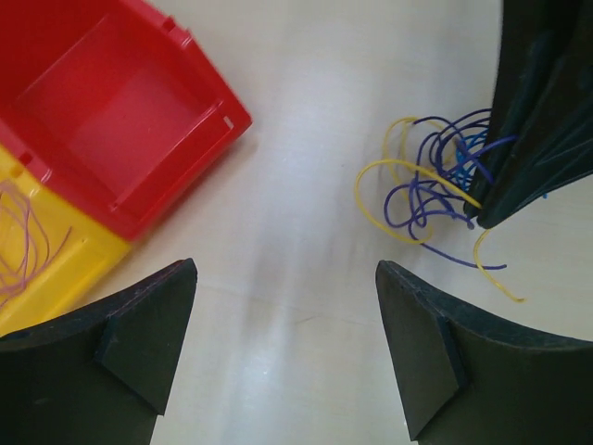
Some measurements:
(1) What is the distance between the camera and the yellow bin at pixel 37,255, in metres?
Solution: 0.269 m
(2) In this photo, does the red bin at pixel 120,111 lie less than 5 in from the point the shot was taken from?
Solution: No
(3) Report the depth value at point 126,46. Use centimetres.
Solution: 29.5 cm
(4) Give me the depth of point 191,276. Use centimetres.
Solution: 15.0 cm
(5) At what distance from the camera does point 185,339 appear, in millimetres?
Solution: 261 mm
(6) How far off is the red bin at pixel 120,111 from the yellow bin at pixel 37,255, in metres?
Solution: 0.127 m
